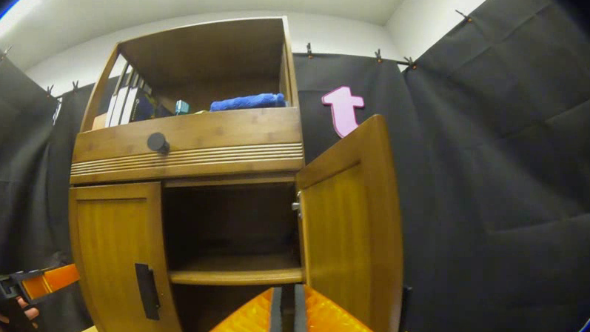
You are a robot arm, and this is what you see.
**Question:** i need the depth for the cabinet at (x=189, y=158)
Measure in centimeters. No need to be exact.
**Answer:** around 44 cm

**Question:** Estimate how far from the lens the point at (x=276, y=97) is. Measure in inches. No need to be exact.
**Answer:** around 21 in

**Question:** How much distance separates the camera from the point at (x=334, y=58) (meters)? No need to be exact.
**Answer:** around 1.19 m

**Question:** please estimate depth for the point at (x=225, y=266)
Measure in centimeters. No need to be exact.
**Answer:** around 54 cm

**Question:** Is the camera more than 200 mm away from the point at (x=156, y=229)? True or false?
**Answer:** true

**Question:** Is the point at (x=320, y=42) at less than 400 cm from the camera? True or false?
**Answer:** true

